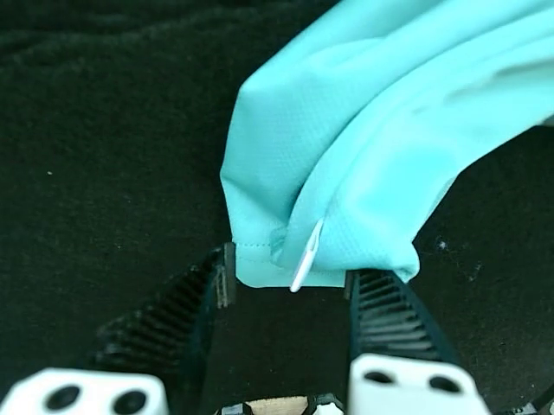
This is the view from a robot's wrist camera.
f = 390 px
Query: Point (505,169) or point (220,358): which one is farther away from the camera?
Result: The farther one is point (220,358).
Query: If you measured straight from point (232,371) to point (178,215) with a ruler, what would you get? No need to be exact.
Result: Straight line: 102mm.
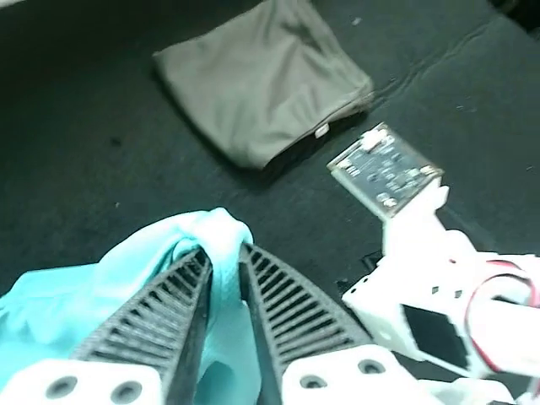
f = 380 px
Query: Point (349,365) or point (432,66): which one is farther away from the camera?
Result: The farther one is point (432,66).
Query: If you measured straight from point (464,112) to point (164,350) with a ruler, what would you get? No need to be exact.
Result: Straight line: 481mm.
